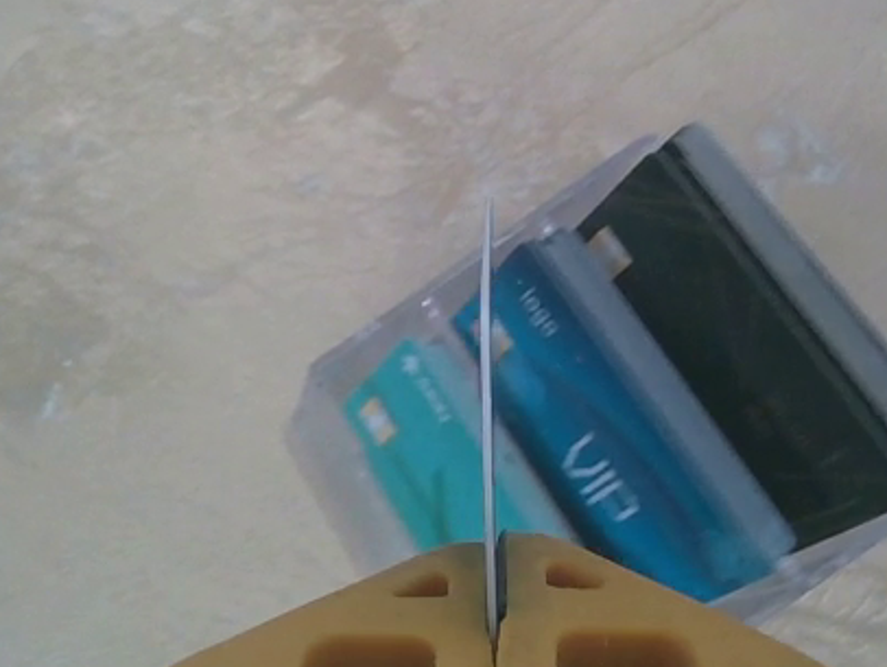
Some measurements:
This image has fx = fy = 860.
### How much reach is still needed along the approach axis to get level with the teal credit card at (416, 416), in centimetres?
10.1 cm

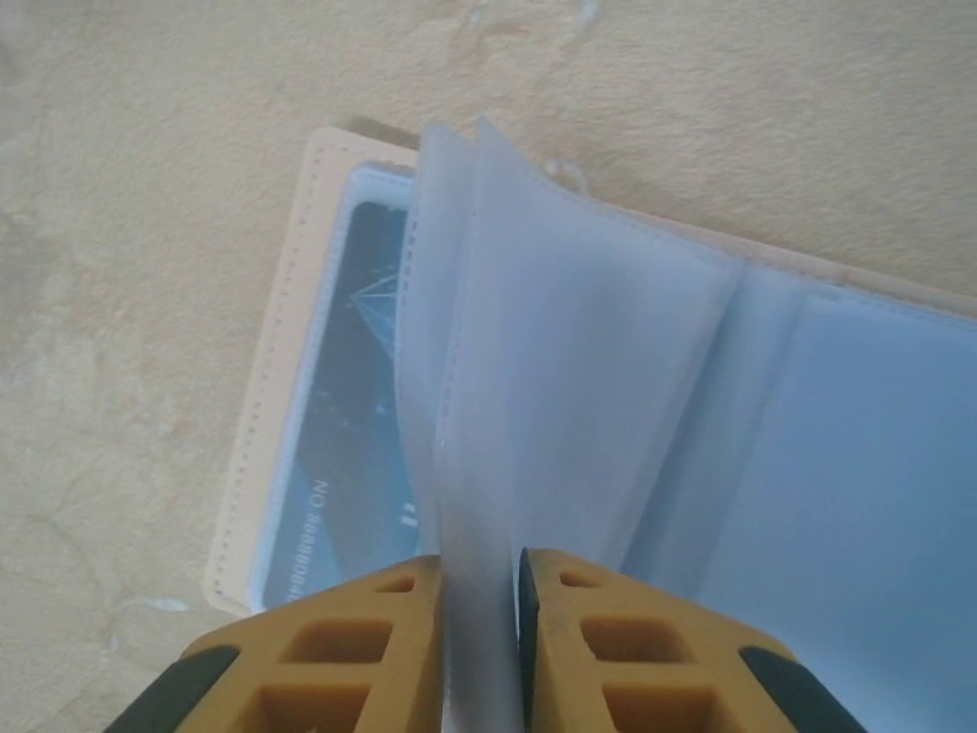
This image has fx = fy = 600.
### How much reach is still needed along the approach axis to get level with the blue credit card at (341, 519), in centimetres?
2.4 cm

